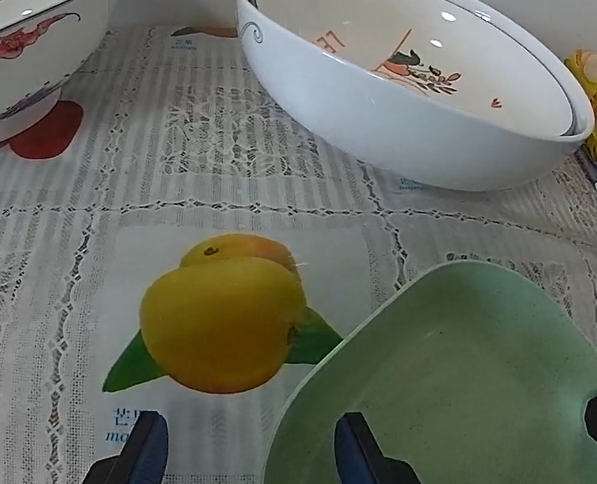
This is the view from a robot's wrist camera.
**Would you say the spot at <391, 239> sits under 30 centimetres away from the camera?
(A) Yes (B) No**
(A)

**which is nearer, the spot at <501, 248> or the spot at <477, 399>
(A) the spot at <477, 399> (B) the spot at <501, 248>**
(A)

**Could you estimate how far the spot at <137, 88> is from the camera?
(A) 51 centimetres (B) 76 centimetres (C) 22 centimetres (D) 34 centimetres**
(C)

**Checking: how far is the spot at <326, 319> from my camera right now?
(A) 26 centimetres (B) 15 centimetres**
(B)

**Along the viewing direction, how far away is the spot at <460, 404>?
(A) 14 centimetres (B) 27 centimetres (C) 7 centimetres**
(A)

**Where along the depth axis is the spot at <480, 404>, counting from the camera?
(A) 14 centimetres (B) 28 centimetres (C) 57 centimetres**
(A)

